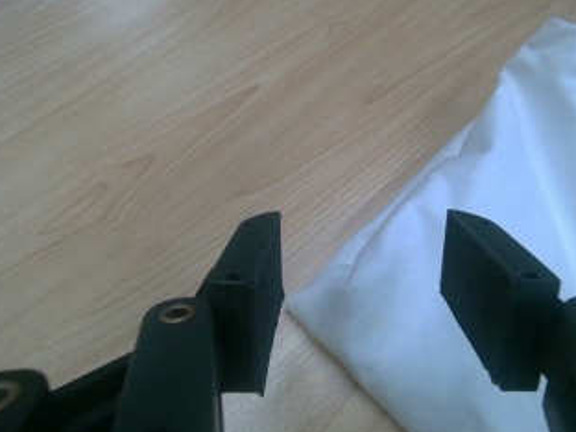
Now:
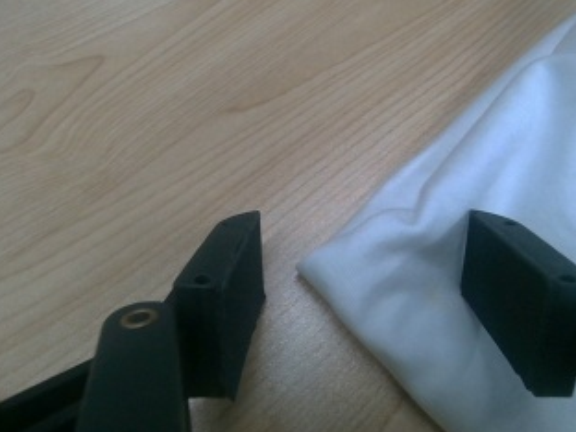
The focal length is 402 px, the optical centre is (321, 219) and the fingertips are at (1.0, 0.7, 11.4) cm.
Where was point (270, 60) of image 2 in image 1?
[269, 154]
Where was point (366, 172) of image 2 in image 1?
[335, 235]
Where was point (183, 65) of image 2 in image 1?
[209, 161]
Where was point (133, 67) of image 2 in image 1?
[174, 163]
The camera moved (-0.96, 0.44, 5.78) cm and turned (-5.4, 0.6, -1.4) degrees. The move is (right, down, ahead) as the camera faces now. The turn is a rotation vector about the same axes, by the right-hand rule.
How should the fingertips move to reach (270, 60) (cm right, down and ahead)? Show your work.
Same point in image 1: (269, 154)
Lens distortion: small
Without the rotation = (269, 154) rotated by (5.4, -0.6, 1.4) degrees = (266, 113)
Parallax in y = 113 - 60 = 53 px
Pixels from centre = 113 - 219 = -106 px
Depth = (focal length * move down - pixels from centre * move ahead) / parallax = (402 * 0.44 - (-106) * 5.78) / 53 = (176.88 - (-612.68)) / 53 = 789.56 / 53 = 14.9 cm
Right of the camera = (x - centre x) * depth / focal length = (270 - 321) * 14.9 / 402 = -1.9 cm
Down from the camera = (y - centre y) * depth / focal length = (60 - 219) * 14.9 / 402 = -5.9 cm
From the fingertips = (right, down, depth) - fingertips = (-1.9, -5.9, 14.9) - (1.0, 0.7, 11.4) = (-2.9, -6.6, 3.5) cm
Between the fingers? no
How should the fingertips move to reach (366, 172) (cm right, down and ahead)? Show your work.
Same point in image 1: (335, 235)
Lens distortion: small
Without the rotation = (335, 235) rotated by (5.4, -0.6, 1.4) degrees = (331, 197)
Parallax in x = 331 - 366 = -35 px
Pixels from centre = 331 - 321 = 10 px
Depth = (focal length * move right - pixels from centre * move ahead) / parallax = (402 * (-0.96) - 10 * 5.78) / (-35) = (-385.92 - 57.8) / (-35) = -443.72 / (-35) = 12.7 cm
Right of the camera = (x - centre x) * depth / focal length = (366 - 321) * 12.7 / 402 = 1.4 cm
Down from the camera = (y - centre y) * depth / focal length = (172 - 219) * 12.7 / 402 = -1.5 cm
From the fingertips = (right, down, depth) - fingertips = (1.4, -1.5, 12.7) - (1.0, 0.7, 11.4) = (0.4, -2.2, 1.3) cm
Between the fingers? no
